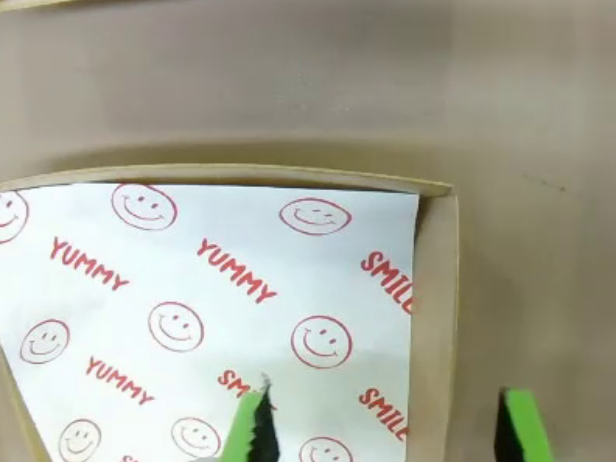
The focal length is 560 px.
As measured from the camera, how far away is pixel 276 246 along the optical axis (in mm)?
150

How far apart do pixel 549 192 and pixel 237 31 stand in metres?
0.093

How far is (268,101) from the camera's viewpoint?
0.148 metres

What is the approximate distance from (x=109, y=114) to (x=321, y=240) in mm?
73

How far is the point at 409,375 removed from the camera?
16.2cm

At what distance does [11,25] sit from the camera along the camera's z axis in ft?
0.517

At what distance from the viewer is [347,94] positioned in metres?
0.143

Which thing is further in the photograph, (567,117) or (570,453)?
(570,453)

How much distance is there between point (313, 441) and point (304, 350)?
0.034 metres

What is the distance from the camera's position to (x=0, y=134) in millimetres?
169

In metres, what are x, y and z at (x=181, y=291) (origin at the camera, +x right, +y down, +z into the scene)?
(-0.037, 0.017, 0.160)

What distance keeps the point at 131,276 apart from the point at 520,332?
0.370 ft

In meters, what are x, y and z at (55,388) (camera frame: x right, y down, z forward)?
(-0.082, 0.049, 0.165)

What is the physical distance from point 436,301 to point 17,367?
0.127 metres

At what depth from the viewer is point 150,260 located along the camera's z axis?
6.08 inches

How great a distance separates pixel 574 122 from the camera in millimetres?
133

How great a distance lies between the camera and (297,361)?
16.8 cm

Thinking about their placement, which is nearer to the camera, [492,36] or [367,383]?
[492,36]

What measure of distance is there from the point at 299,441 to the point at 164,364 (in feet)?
0.166

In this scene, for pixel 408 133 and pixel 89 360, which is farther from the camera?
pixel 89 360

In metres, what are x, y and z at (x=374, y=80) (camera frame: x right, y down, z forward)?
(0.016, -0.039, 0.141)
